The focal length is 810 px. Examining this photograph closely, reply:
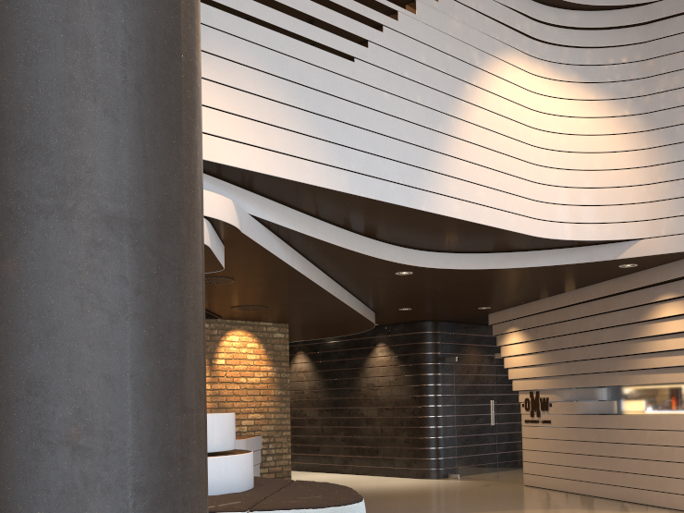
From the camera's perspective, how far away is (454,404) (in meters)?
13.7

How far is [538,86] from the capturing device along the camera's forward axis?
8385 mm

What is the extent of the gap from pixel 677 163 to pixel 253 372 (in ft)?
20.6

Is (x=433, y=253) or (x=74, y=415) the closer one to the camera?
(x=74, y=415)

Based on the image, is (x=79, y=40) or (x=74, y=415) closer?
(x=74, y=415)

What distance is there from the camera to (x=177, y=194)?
962 millimetres

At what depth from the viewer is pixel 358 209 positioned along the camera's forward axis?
22.4 ft

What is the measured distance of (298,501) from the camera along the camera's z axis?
3023 millimetres

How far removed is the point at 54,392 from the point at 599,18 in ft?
28.7

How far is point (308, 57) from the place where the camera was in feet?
20.4

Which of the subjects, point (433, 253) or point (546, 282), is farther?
point (546, 282)

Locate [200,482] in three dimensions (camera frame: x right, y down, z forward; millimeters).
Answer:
(-170, 268, 949)

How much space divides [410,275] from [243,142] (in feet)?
12.7

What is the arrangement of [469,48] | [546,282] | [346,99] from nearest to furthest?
[346,99]
[469,48]
[546,282]

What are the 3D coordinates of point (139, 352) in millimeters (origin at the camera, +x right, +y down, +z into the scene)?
(-220, 104, 878)

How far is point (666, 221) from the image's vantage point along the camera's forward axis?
26.8 feet

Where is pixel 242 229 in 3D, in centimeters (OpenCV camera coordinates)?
(-71, -18, 589)

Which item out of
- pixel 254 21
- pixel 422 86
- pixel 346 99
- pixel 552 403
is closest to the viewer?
pixel 254 21

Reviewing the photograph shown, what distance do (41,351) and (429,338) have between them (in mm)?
13221

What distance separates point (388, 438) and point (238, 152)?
9465mm

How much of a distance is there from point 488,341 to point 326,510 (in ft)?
35.1

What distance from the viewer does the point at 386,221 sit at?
728cm

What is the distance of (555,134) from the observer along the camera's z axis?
8.40m
